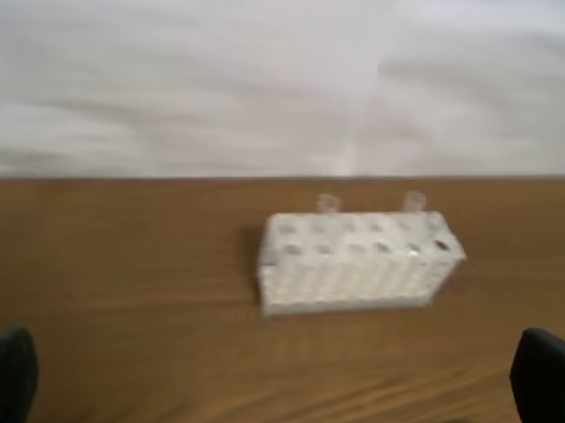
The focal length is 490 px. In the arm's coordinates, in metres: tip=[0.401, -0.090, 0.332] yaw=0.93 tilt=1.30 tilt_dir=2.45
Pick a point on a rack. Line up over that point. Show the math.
Rack: at (357, 262)
Spot straight below the gripper: below the image
Gap right in the image ≈ 0.106 m
Gap up in the image ≈ 0.230 m
Image right, in the arm's axes = (cos(yaw), sin(yaw)) = (cos(0.93), sin(0.93)) = (0.598, 0.802)
Image up, in the arm's axes = (-sin(yaw), cos(yaw)) = (-0.802, 0.598)
Move = gap right · image right + gap up · image up = 0.106 · (0.598, 0.802) + 0.230 · (-0.802, 0.598) = (-0.121, 0.223) m
Target = tip + move = (0.401, -0.090) + (-0.121, 0.223) = (0.280, 0.133) m
Distance to move = √((-0.121)² + 0.223²) = 0.254 m
Lined up already (within 0.02 m)? 0.254 ≥ 0.02, so no
